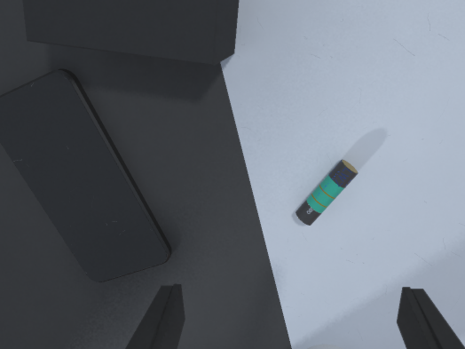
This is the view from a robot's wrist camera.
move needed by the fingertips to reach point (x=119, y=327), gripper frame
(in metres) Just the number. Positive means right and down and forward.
-0.138, 0.181, 0.158
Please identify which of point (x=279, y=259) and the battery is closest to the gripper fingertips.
battery
